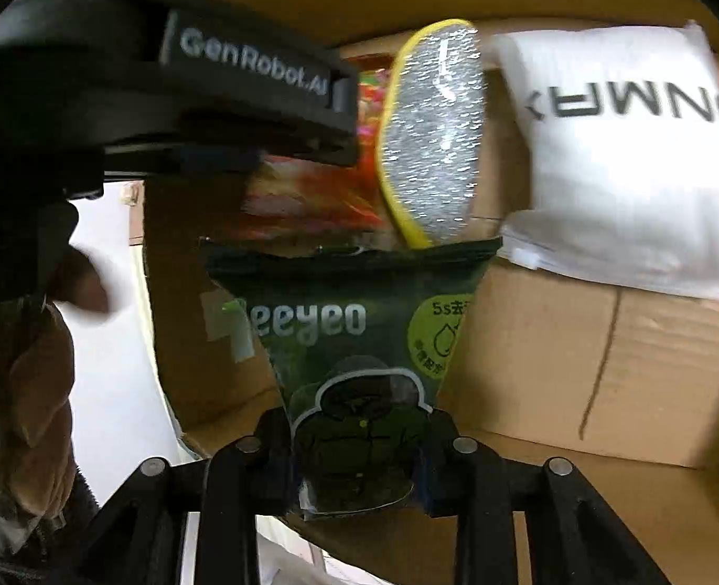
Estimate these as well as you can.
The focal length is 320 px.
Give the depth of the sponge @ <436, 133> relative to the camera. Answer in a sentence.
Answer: Judging by eye, the sponge @ <436, 133> is 11.7 cm from the camera.
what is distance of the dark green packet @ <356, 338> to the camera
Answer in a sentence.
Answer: The range from the camera to the dark green packet @ <356, 338> is 7.3 cm.
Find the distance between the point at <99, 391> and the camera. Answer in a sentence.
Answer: The range from the camera to the point at <99, 391> is 40.7 cm.
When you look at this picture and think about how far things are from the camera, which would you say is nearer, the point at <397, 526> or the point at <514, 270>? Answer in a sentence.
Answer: Comparing the point at <397, 526> with the point at <514, 270>, the nearer to the camera is the point at <397, 526>.
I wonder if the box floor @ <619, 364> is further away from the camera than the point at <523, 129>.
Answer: yes
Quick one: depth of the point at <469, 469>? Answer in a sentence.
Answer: The distance from the camera to the point at <469, 469> is 6.6 cm.
